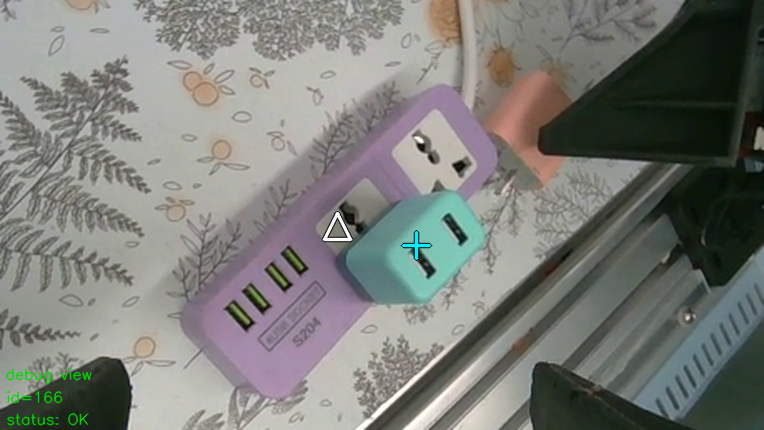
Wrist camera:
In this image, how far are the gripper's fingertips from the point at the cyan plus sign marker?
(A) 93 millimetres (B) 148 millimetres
A
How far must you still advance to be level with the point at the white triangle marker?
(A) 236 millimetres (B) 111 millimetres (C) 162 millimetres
B
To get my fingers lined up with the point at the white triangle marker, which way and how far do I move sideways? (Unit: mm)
Right by 4 millimetres.
